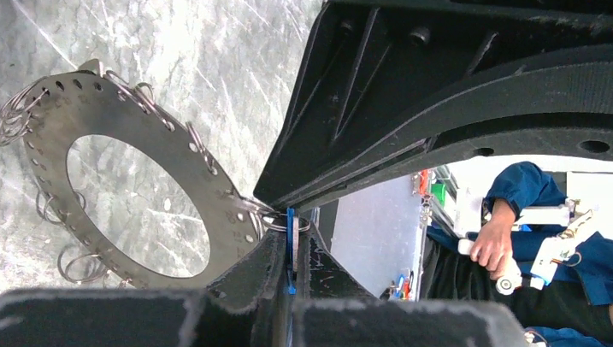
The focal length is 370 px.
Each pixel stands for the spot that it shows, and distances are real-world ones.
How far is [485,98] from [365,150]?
0.038m

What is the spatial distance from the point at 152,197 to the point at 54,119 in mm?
105

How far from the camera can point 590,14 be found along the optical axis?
0.088 metres

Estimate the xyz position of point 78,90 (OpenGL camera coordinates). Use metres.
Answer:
(-0.096, 0.035, -0.156)

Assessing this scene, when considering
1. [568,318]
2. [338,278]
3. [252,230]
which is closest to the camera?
[338,278]

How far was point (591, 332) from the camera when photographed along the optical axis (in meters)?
0.876

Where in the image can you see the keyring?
(45, 138)

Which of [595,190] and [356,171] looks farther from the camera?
[595,190]

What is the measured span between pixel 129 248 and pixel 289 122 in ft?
0.581

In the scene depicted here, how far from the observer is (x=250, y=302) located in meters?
0.069

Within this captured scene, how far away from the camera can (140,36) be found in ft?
0.858

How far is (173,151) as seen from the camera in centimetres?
15.5

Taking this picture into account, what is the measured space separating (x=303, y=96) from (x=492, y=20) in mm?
66

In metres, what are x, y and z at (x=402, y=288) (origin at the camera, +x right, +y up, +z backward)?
(0.189, -0.227, -0.717)

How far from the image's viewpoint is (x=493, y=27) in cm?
10.1

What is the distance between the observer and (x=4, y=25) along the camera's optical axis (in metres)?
0.197

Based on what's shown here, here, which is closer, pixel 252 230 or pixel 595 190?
pixel 252 230

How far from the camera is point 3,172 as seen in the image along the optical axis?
19.6 centimetres
